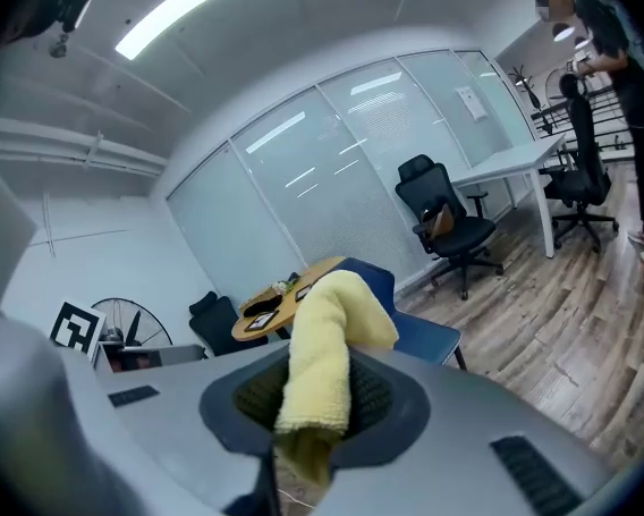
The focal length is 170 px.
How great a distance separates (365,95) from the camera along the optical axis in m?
1.343

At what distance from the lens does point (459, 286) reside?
122.2 cm

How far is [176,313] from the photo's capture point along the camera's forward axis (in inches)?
54.00

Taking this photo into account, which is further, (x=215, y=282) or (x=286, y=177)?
(x=215, y=282)

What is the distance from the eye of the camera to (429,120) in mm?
1368

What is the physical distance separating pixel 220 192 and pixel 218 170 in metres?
0.241

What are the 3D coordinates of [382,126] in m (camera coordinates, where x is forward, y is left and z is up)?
(1.412, -0.614, 1.324)

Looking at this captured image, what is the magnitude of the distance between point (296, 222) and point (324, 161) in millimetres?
656

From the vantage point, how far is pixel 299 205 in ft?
5.229

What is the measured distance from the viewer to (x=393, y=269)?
1.701m

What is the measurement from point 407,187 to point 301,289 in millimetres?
1318

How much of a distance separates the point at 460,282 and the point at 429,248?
16.92 inches

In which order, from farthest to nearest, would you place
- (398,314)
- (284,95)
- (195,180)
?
(195,180) → (284,95) → (398,314)

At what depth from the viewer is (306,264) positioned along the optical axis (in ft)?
5.609

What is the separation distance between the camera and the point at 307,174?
1.530 meters

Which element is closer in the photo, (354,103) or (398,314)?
(398,314)

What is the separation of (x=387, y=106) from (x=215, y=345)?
3041 mm

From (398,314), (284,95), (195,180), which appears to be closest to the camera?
(398,314)

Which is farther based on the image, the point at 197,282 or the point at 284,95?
the point at 197,282

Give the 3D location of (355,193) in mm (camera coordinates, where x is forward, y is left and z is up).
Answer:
(1558, -321, 618)

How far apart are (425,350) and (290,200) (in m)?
1.545

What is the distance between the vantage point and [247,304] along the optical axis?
1178 mm

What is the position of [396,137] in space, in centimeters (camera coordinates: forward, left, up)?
(143.1, -75.3, 121.2)
